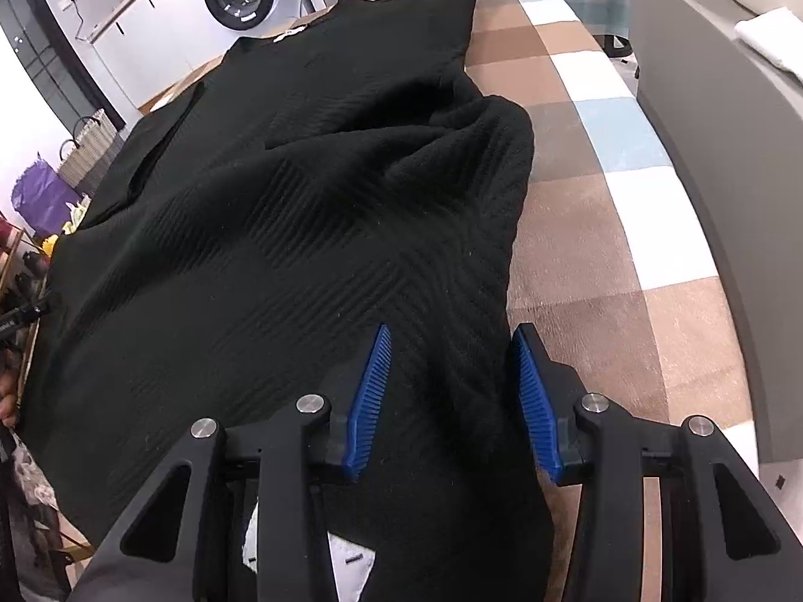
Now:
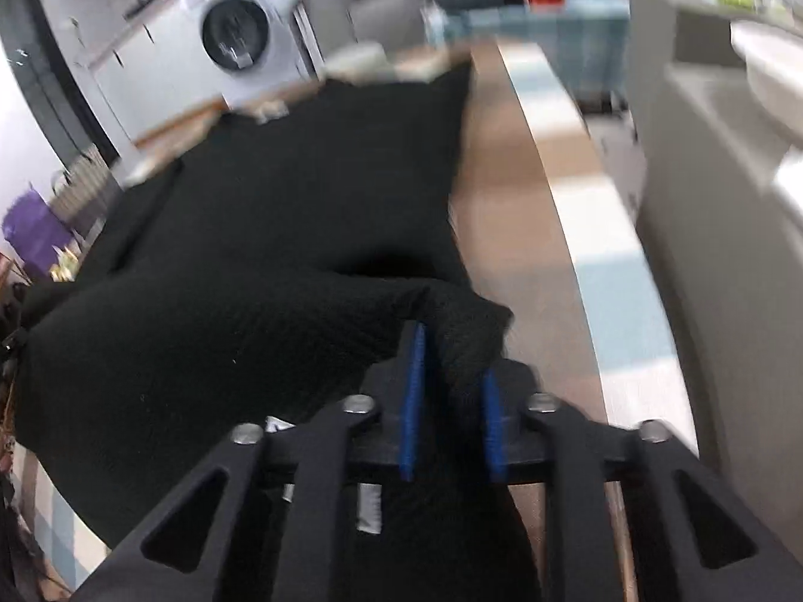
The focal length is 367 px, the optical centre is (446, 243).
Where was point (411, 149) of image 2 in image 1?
[426, 34]
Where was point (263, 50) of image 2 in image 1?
[268, 5]
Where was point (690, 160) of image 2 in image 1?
[675, 41]
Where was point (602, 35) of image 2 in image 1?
out of view
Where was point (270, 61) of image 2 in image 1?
[275, 14]
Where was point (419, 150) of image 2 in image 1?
[433, 34]
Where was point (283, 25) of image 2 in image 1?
out of view
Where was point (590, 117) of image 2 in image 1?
hidden
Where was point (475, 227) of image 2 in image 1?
[485, 82]
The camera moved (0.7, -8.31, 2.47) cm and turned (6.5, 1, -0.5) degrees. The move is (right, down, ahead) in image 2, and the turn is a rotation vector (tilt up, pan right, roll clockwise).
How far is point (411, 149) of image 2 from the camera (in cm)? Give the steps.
Match in image 1: (426, 34)
Lens distortion: too large to triangulate
Depth ≈ 30.2 cm
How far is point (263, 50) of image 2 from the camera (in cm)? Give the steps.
Match in image 1: (268, 5)
Lens distortion: too large to triangulate
Depth ≈ 185.2 cm
